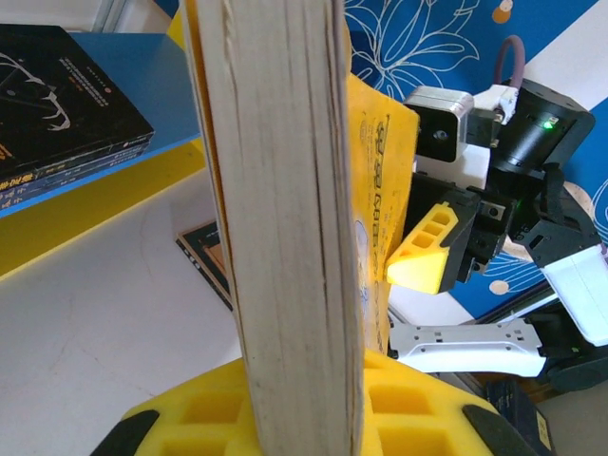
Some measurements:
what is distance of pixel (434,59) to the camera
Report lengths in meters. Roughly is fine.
0.63 m
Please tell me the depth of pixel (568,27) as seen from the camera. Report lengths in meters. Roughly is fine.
0.56 m
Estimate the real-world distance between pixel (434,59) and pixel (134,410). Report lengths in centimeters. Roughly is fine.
69 cm
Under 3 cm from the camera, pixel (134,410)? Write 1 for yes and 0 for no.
0
